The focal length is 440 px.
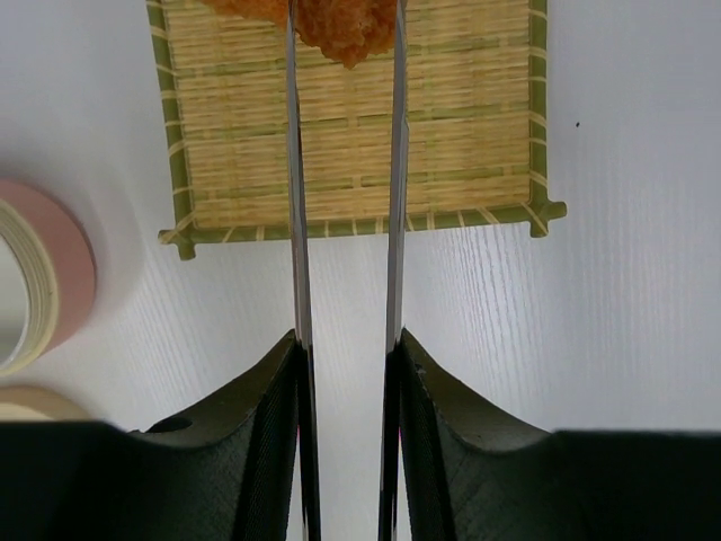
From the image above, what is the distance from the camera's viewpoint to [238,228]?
25.4 centimetres

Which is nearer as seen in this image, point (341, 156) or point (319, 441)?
point (341, 156)

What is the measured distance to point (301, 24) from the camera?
0.568 feet

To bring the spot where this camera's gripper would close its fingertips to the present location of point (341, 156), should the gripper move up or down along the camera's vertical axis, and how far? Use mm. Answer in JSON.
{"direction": "up", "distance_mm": 88}

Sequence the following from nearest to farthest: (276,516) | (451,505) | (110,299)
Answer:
(451,505), (276,516), (110,299)

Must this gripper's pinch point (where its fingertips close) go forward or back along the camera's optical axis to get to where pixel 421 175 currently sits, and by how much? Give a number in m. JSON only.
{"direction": "forward", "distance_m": 0.102}

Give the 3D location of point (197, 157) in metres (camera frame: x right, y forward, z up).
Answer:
(-0.093, 0.251, 0.067)

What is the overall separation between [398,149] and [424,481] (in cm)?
19.5

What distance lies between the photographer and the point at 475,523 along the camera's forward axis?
0.061 meters

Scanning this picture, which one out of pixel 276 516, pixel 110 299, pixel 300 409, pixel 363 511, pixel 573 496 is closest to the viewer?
pixel 573 496

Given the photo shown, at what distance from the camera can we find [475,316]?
0.909 ft

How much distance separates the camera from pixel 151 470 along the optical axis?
4.4 cm

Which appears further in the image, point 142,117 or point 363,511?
point 363,511

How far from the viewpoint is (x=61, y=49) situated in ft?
0.828

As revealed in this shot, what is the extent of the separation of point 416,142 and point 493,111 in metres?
0.045

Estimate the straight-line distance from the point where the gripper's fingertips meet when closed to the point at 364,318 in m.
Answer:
0.132

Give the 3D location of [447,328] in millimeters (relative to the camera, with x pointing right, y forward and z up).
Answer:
(55, 280, -34)

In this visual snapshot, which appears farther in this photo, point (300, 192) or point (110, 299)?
point (110, 299)

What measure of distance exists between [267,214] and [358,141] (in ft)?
0.220

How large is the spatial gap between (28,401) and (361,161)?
27.3cm

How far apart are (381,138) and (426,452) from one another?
19.5 centimetres

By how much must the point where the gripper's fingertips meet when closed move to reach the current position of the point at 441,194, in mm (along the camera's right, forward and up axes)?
(49, 102, 65)

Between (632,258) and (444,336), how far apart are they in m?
0.122

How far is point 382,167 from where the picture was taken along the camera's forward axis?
0.252 meters

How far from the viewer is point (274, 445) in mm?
92

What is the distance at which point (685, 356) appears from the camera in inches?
10.87

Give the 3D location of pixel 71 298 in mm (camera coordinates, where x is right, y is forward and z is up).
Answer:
(-166, 252, -14)
